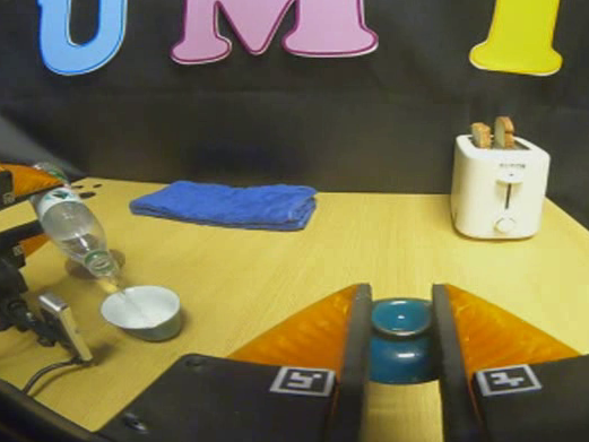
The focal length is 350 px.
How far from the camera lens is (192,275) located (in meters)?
0.418

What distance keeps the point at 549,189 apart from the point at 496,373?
0.620 metres

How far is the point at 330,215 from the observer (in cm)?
56.2

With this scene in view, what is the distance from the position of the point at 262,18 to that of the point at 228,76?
0.429ft

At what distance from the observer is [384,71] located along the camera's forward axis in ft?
1.584

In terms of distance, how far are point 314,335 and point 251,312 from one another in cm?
25.2

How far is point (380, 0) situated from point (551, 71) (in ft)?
1.045

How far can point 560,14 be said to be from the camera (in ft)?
1.033

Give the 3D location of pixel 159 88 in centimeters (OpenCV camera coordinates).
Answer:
(-29.3, -27.5, 59.4)

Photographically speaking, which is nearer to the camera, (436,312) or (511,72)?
(436,312)

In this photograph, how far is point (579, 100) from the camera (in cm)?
39.4

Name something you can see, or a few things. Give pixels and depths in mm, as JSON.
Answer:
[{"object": "lid", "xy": [399, 319], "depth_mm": 124}]

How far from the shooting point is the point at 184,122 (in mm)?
633

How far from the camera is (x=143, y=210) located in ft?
1.953

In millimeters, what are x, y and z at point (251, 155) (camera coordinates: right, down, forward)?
(-86, -137, 642)

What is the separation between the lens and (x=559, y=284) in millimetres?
293

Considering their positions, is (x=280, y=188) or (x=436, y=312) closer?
(x=436, y=312)
